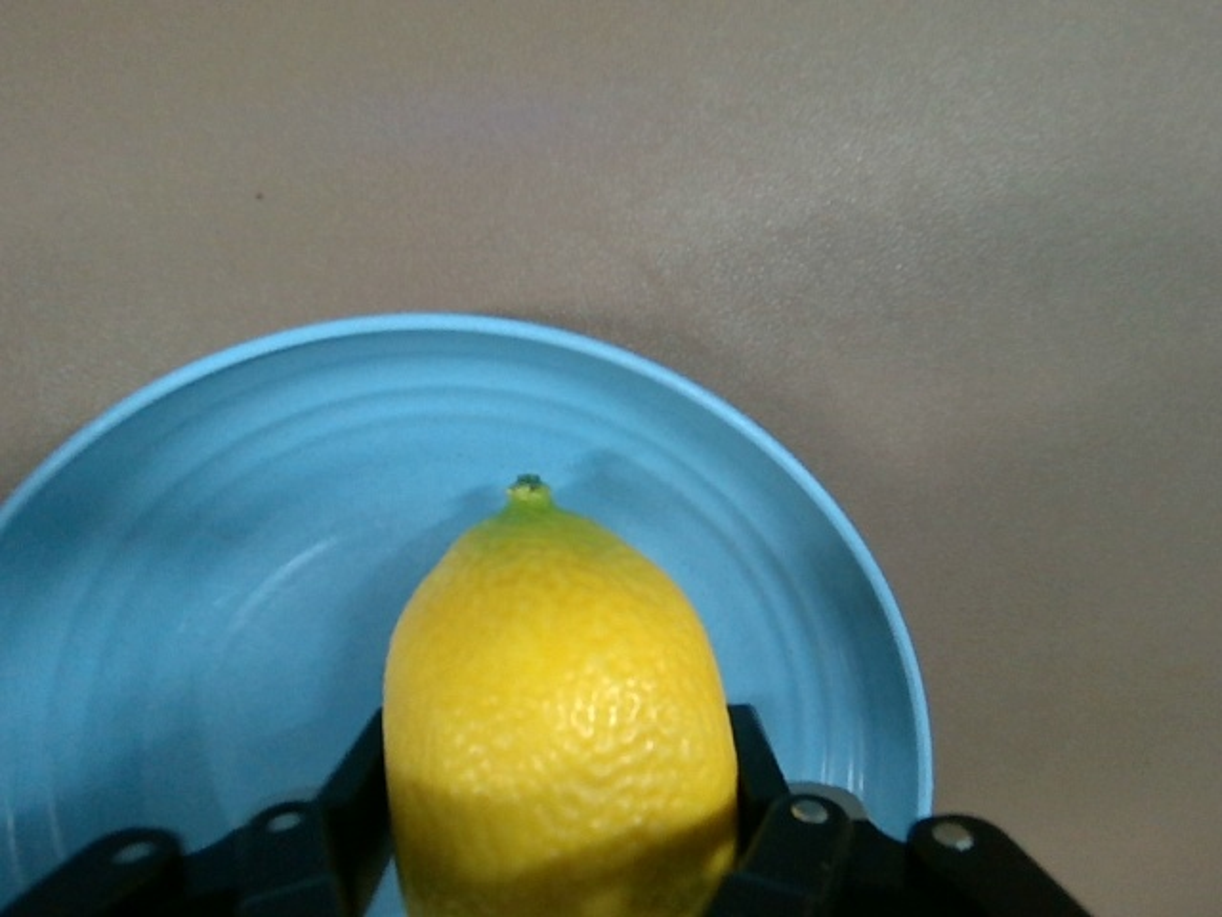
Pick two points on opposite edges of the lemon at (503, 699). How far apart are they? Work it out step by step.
Real span ≈ 5.6 cm
Opposite edges: (384, 699), (724, 699)
Apparent span = 724 - 384 = 340 px
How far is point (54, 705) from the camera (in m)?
0.144
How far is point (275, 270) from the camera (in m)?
0.151
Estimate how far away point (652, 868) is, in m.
0.106
